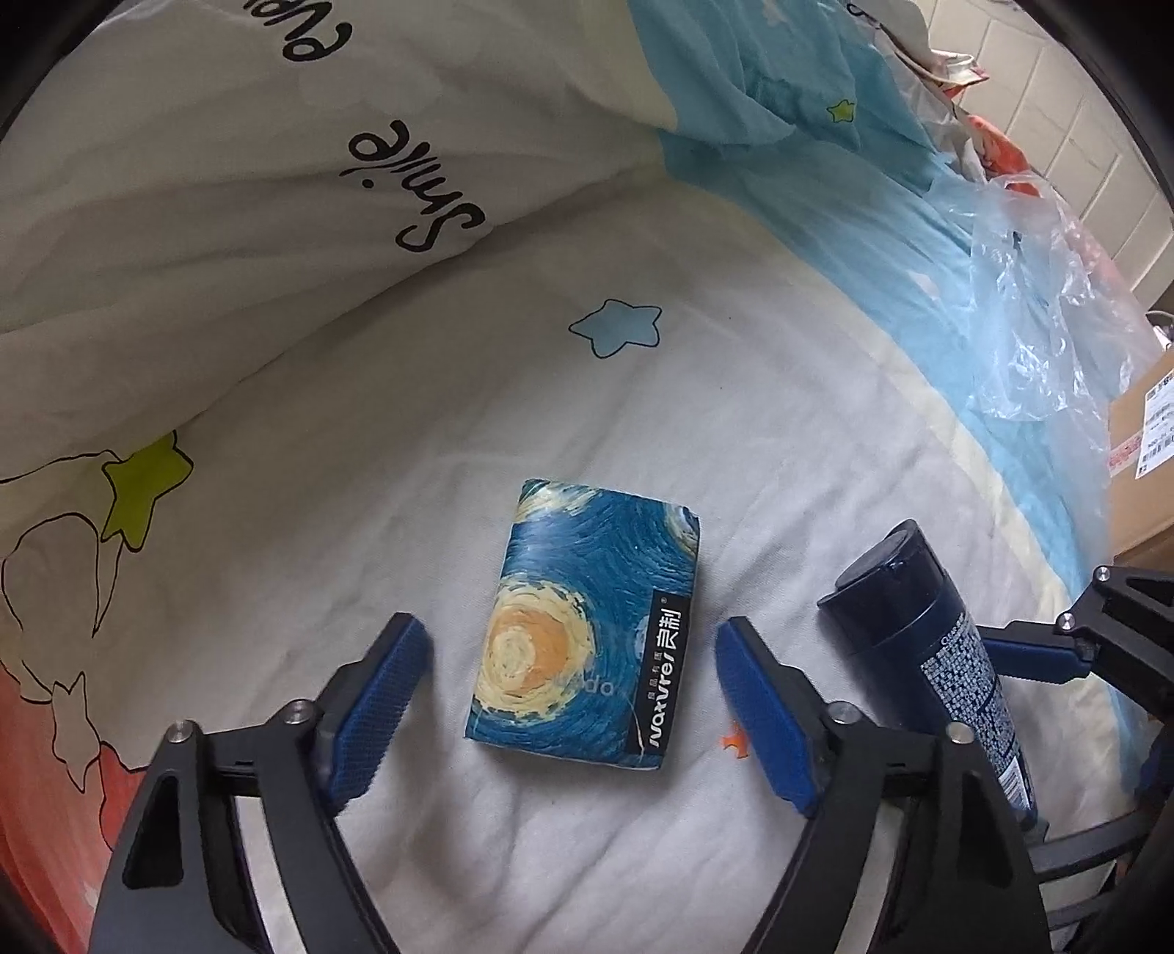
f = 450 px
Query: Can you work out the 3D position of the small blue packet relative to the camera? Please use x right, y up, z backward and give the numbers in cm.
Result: [0.2, -3.6, -9.0]
